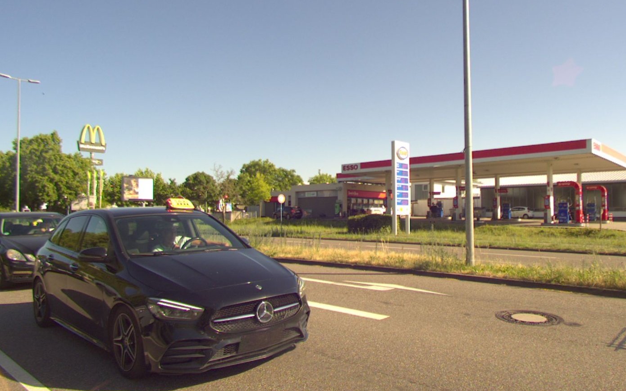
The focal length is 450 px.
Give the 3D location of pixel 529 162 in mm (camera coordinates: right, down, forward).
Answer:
(17641, -2619, 35486)

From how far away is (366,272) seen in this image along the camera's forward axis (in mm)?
10289

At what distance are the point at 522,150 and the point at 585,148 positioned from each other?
433cm

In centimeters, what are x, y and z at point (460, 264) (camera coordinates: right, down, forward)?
(329, 149, 978)

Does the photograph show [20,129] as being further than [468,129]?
Yes

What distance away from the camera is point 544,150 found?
31624 millimetres

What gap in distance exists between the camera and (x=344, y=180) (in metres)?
54.4

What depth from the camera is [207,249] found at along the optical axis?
5000 millimetres

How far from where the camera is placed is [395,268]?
10.0 meters

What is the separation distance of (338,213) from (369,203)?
6805 millimetres

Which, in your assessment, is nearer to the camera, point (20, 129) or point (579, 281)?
point (579, 281)

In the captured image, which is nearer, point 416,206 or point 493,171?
point 493,171

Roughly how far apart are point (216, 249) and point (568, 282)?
626 centimetres

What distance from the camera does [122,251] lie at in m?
4.66

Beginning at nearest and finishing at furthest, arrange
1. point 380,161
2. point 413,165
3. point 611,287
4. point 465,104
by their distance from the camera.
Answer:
point 611,287, point 465,104, point 413,165, point 380,161

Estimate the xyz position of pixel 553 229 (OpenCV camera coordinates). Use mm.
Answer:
(15972, 2165, 28689)

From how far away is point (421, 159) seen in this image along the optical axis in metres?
39.0

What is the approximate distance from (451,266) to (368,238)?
18.0 m

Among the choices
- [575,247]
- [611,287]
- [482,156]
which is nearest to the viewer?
[611,287]

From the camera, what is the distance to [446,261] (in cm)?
993

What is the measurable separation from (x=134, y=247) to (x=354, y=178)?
48.2m

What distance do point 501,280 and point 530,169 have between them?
121ft

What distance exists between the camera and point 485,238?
25943mm
